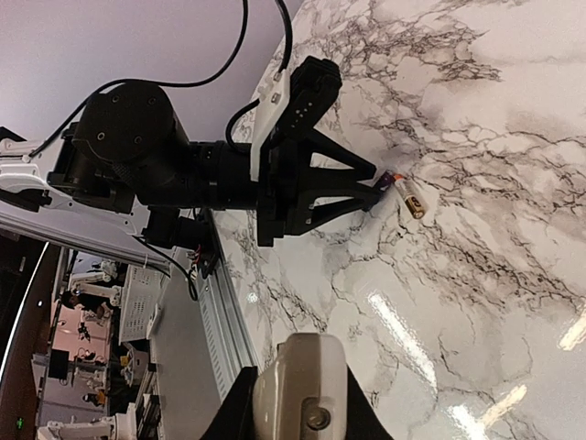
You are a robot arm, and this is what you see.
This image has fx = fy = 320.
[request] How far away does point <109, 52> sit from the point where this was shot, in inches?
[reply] 22.1
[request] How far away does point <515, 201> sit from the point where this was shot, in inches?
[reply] 6.5
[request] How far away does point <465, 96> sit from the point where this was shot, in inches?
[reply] 8.4
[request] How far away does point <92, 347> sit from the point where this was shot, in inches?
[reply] 115.3
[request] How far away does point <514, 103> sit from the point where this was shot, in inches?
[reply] 6.9
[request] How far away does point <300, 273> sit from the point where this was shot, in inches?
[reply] 13.4
